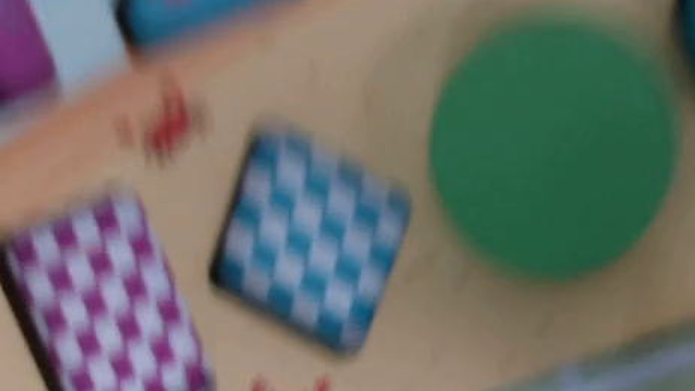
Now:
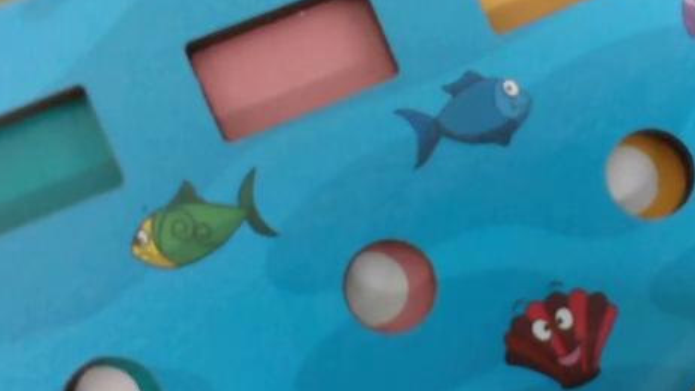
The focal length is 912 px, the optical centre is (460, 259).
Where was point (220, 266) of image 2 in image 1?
out of view
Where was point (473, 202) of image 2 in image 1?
out of view
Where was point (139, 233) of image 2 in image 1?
out of view
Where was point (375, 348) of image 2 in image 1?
out of view
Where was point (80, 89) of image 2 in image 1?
out of view
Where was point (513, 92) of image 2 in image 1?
out of view
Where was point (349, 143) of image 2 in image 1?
out of view
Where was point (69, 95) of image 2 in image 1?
out of view
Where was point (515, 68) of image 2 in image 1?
out of view
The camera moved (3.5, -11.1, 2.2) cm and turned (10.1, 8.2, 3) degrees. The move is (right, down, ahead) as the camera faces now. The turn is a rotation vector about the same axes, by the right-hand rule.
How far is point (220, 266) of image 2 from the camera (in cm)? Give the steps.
Match in image 1: out of view, so can't triangulate
Estimated depth ≈ 12.6 cm
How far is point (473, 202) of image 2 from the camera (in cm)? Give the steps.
Match in image 1: out of view, so can't triangulate
Estimated depth ≈ 13.0 cm
